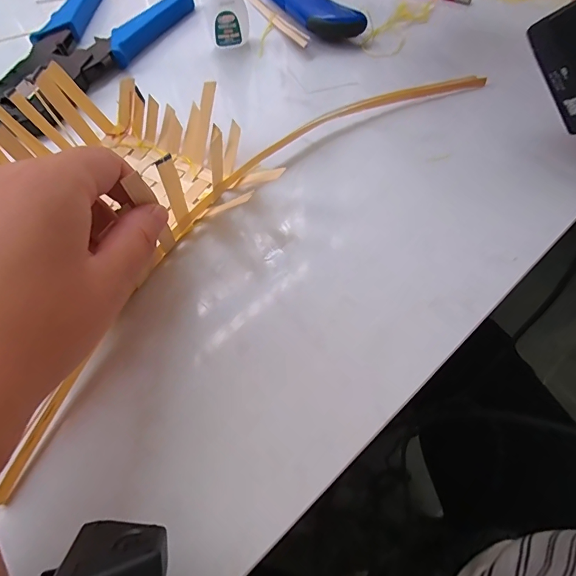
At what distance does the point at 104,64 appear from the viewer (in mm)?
310

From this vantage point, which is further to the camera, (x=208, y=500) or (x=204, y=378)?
(x=204, y=378)

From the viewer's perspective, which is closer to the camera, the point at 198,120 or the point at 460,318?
the point at 460,318

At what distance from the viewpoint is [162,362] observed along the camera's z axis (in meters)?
0.203

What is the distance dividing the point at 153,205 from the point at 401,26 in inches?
11.07

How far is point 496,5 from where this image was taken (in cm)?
33.6

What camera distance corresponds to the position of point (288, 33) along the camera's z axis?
0.320 metres

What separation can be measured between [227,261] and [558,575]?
0.373 meters

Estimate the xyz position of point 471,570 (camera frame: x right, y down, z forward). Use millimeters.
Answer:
(179, 275, 412)

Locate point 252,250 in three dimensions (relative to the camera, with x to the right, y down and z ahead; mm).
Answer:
(-21, -22, 234)

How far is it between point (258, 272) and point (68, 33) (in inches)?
10.49

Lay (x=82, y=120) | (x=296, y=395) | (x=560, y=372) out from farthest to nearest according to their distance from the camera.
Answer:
(x=560, y=372)
(x=82, y=120)
(x=296, y=395)

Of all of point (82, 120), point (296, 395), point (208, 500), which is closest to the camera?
point (208, 500)

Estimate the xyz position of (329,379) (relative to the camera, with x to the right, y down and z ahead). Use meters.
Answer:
(0.020, 0.045, 0.203)

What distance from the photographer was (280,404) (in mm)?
198

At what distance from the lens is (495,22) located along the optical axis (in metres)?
0.333

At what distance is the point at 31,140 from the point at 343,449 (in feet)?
0.817

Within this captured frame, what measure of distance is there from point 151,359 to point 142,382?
0.037 ft

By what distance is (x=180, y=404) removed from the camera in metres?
0.195

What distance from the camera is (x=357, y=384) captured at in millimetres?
201

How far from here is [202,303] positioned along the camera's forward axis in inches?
8.55

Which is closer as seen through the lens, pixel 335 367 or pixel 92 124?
pixel 335 367

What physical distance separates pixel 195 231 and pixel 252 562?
0.543 feet
